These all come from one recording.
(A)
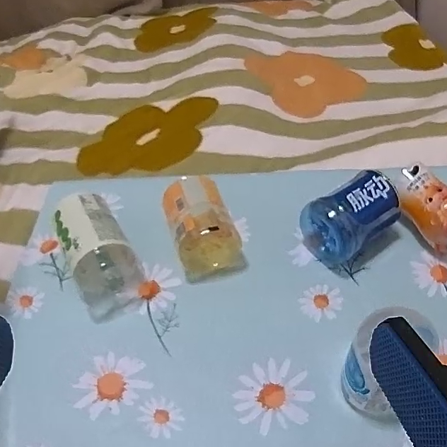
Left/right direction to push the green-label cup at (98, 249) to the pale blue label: right.
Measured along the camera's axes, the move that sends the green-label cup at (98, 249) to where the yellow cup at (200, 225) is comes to 8.9 centimeters to the right, 2.1 centimeters up and 1.1 centimeters forward.
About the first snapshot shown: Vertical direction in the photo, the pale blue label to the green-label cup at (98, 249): up.
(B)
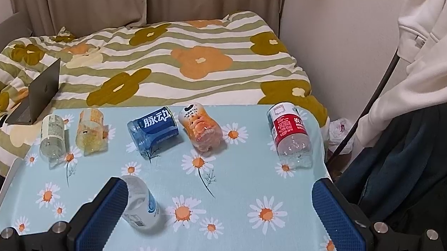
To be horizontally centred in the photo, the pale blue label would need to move right.
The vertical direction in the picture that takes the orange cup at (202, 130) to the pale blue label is down.
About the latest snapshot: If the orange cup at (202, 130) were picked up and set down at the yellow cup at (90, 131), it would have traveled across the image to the left.
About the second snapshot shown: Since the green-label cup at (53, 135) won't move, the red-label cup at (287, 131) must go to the left in the image to meet it.
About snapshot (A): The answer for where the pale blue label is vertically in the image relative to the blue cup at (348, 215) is down.
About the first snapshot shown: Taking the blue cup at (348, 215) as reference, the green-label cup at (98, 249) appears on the left side in the photo.
